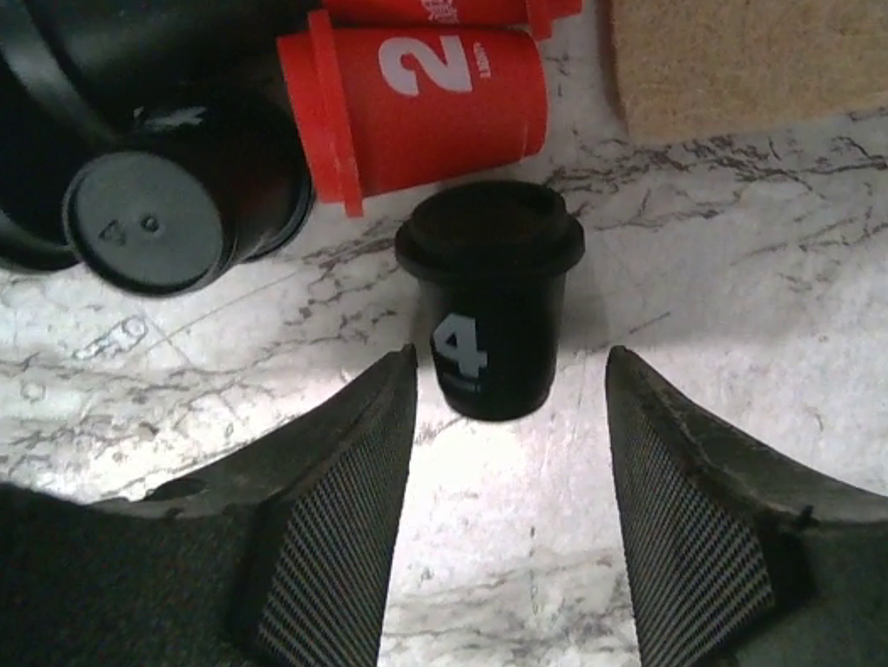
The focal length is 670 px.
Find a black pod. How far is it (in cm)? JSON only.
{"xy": [493, 249], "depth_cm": 12.0}
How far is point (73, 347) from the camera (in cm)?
14.9
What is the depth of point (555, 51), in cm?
13.8
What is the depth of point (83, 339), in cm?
14.8
